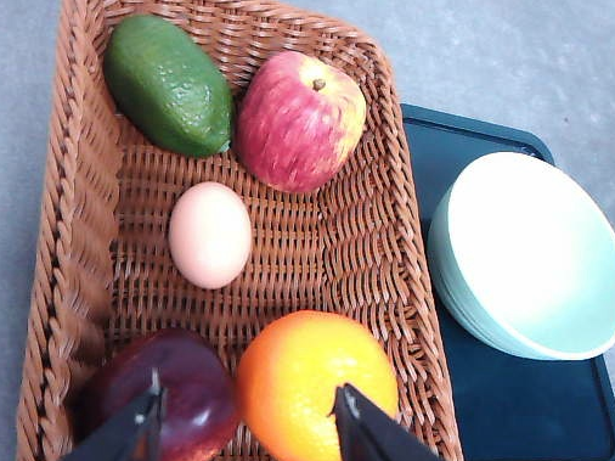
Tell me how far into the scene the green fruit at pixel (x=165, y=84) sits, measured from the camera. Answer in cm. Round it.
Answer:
29
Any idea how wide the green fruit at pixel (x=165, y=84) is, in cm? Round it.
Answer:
5
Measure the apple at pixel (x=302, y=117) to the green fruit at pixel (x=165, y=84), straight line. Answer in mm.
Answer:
73
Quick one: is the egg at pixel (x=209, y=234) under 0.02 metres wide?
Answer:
no
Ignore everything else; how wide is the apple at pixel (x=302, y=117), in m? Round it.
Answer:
0.07
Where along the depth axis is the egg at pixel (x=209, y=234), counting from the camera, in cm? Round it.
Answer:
28
